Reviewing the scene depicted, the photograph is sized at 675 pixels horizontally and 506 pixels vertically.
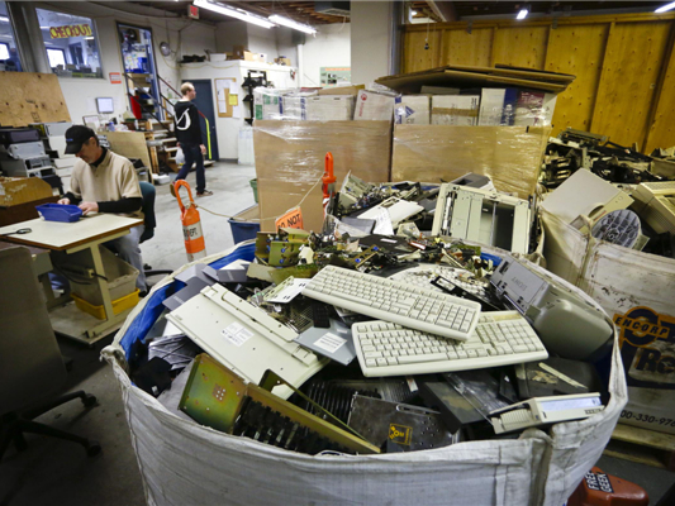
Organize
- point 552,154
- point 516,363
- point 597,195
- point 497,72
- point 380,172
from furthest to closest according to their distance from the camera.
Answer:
point 552,154, point 380,172, point 497,72, point 597,195, point 516,363

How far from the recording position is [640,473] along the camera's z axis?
54.0 inches

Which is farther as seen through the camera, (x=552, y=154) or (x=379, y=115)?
(x=552, y=154)

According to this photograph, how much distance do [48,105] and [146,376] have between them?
229 inches

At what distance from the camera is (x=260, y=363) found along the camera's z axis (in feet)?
2.78

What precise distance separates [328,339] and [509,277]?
0.55 meters

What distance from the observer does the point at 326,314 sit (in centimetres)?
98

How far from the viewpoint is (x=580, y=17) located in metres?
4.01

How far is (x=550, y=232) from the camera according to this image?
1669 mm

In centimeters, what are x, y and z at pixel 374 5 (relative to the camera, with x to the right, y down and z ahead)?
(35, -237, 360)

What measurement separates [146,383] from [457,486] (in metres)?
0.71

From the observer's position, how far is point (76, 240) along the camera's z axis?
1.93 meters

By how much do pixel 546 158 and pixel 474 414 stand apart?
8.92 feet

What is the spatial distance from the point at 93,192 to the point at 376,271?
219 cm

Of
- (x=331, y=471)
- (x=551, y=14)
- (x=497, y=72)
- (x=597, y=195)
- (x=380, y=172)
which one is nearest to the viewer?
(x=331, y=471)

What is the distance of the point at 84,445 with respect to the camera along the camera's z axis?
1523 mm

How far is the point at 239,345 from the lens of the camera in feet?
2.94

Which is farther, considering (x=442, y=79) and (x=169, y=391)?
(x=442, y=79)

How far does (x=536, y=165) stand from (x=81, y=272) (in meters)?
2.68

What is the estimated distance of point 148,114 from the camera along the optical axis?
22.0 feet

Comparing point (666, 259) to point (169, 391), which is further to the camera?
point (666, 259)

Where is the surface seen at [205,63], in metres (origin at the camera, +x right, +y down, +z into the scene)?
(-2.60, -3.74, 7.46)

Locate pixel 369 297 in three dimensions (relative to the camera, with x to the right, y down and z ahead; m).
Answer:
(0.08, 0.12, 0.97)
